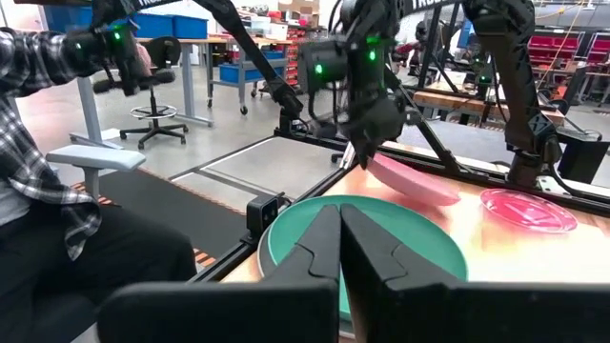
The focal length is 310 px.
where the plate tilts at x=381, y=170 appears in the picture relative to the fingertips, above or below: Above.
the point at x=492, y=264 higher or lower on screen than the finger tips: Lower.
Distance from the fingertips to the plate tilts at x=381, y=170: 0.447 m.
